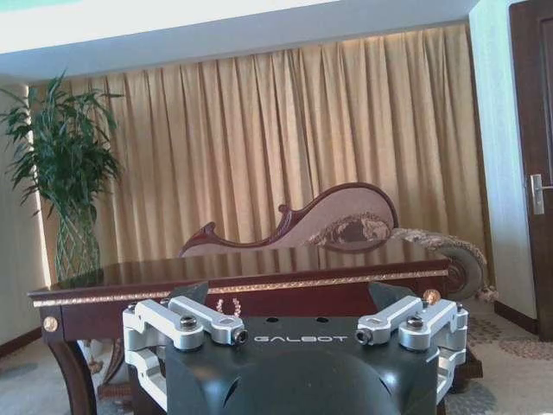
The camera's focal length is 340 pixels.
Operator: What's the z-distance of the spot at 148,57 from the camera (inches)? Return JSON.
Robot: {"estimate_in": 108.6}
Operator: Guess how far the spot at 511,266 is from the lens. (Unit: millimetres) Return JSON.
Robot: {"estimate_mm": 2284}
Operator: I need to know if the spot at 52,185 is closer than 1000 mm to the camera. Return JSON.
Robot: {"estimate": false}
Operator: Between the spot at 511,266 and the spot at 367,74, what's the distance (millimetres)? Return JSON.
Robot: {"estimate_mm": 1905}
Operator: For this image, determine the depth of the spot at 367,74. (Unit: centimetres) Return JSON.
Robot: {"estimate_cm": 299.5}
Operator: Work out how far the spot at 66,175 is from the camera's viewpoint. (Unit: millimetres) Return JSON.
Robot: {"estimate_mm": 2413}
